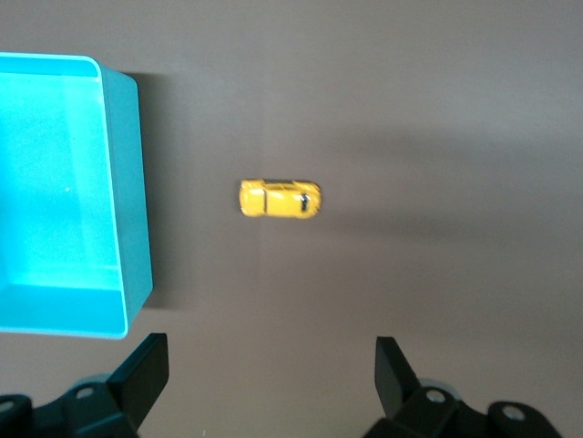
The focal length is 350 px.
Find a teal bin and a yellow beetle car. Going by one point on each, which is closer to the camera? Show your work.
Teal bin: pixel (76, 268), depth ≈ 52.1 cm
Yellow beetle car: pixel (261, 196), depth ≈ 45.2 cm
Comparison: 45.2 < 52.1
Closer: yellow beetle car
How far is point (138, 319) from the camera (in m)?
0.55
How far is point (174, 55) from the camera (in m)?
0.43
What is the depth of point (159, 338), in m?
0.14
